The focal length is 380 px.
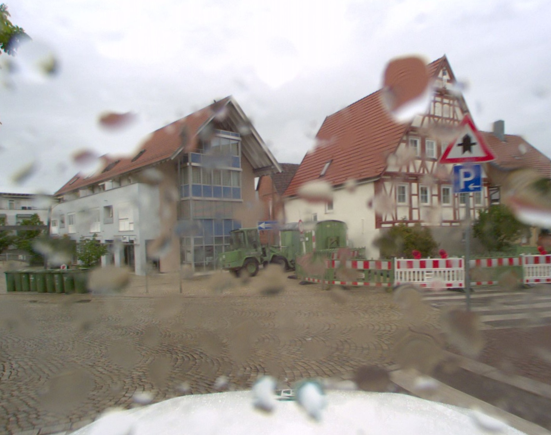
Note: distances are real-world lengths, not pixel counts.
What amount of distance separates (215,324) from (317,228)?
12.7 m

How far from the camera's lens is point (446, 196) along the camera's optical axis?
75.6 feet

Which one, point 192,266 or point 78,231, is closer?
point 192,266

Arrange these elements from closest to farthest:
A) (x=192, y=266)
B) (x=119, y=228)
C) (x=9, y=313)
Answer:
(x=9, y=313)
(x=192, y=266)
(x=119, y=228)

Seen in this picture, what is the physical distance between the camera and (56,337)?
7.66 metres

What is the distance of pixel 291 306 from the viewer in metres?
10.2

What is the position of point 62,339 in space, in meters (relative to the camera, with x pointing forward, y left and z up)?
(7.57, 4.26, -2.41)

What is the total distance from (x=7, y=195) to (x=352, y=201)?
79772 millimetres

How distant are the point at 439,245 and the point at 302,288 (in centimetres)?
1265

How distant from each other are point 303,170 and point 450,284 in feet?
68.6

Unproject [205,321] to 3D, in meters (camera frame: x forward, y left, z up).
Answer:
(8.81, 1.65, -2.41)

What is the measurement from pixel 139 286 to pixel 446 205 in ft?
59.4

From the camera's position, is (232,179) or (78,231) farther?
(78,231)

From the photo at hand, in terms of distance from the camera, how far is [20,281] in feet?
62.9

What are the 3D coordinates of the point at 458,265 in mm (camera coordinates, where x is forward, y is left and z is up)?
(11657, -5761, -1486)

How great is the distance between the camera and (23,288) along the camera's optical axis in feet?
61.9

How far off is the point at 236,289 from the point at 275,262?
20.8 feet

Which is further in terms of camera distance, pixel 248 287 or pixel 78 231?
pixel 78 231

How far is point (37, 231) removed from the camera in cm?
7260

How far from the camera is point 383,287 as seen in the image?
12.2 m

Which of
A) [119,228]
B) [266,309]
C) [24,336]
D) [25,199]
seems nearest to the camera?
[24,336]

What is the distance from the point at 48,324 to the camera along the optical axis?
9.28 metres

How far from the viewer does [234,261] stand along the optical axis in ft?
64.2
